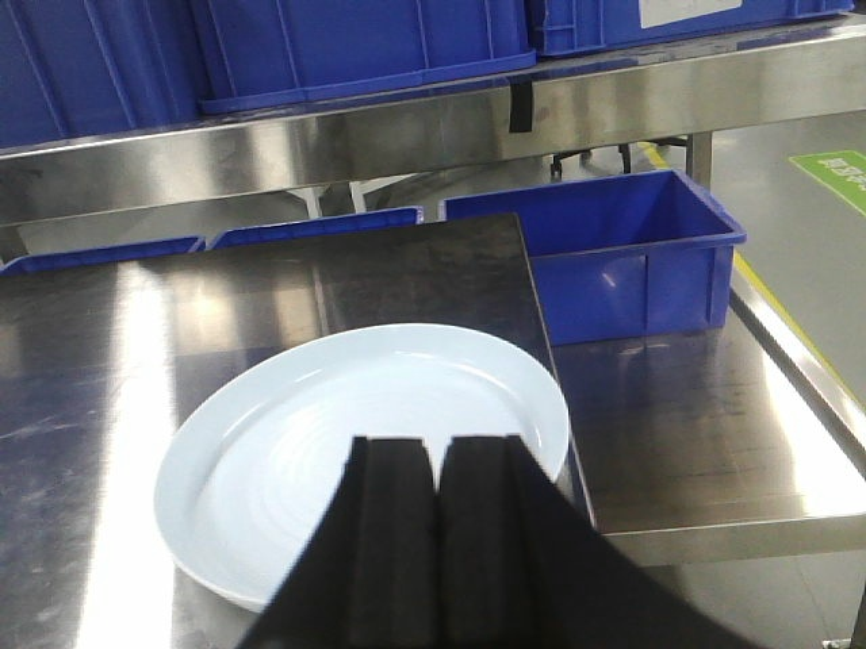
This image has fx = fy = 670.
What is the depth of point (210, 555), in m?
0.279
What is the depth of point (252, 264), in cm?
55.5
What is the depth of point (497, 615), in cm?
7.9
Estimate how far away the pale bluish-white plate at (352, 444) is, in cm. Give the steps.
Real span ≈ 18.5 cm
Opposite edges: (160, 530), (537, 362)
Apparent span = √((537 − 160)² + (530 − 362)²) = 413 px
Distance = focal length × real span / apparent span = 670 × 18.5 / 413 = 30.0 cm
